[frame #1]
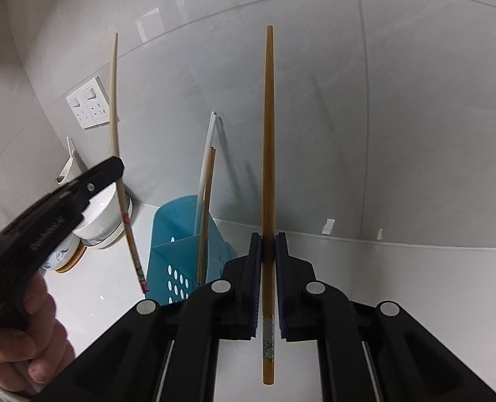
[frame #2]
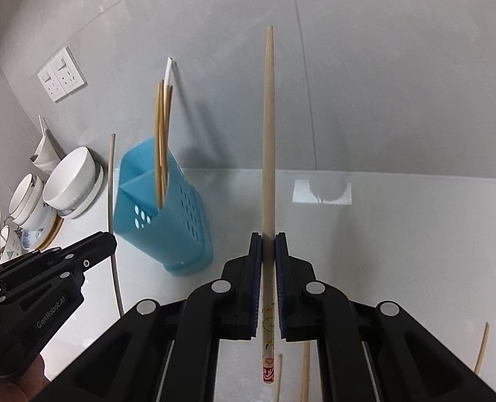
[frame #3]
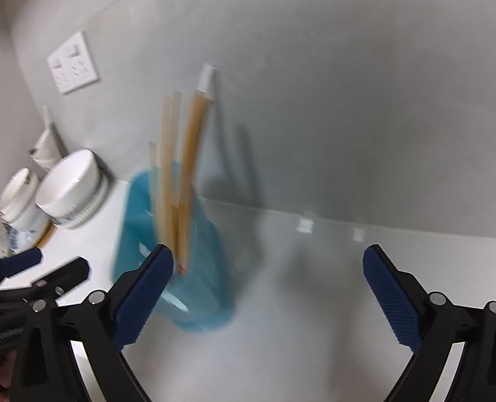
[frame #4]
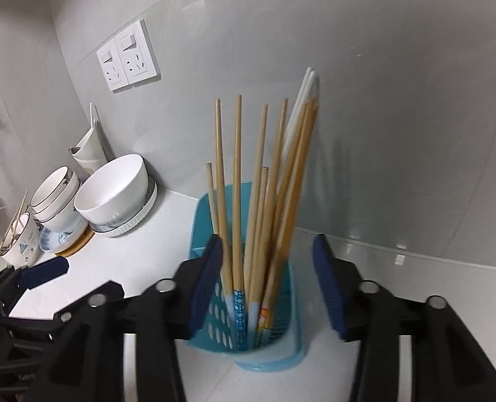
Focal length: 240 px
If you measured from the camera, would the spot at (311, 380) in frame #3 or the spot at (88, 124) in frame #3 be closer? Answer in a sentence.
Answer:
In the comparison between the spot at (311, 380) in frame #3 and the spot at (88, 124) in frame #3, the closer to the camera is the spot at (311, 380) in frame #3.
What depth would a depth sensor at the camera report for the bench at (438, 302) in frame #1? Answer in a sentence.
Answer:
Relative to the camera, the bench at (438, 302) in frame #1 sits at a depth of 9.1 inches.
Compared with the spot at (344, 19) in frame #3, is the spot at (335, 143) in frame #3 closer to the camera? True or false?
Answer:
false
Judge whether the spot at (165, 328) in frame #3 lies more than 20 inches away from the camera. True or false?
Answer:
false
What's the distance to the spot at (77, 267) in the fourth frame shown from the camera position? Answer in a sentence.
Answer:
The depth of the spot at (77, 267) in the fourth frame shown is 15.6 inches.
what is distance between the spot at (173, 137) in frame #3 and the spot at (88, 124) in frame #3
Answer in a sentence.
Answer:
The spot at (88, 124) in frame #3 lies at a distance from the spot at (173, 137) in frame #3 of about 9.4 inches.
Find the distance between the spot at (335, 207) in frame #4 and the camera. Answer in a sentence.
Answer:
Looking through the camera, the spot at (335, 207) in frame #4 is about 11.0 inches away.
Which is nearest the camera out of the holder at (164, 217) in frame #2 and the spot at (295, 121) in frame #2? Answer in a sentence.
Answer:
Comparing the holder at (164, 217) in frame #2 with the spot at (295, 121) in frame #2, the nearer to the camera is the holder at (164, 217) in frame #2.
